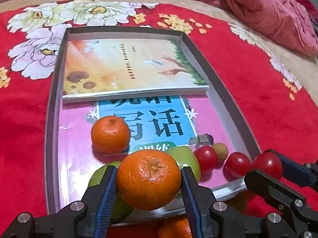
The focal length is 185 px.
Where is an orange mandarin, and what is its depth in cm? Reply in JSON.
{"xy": [149, 179], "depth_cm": 10.1}
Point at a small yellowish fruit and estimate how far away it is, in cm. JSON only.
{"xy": [220, 150], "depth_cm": 19.5}
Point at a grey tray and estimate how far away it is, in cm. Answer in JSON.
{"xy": [51, 128], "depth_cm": 16.9}
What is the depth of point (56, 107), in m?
0.195
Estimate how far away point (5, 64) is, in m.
0.219
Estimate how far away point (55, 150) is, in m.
0.169
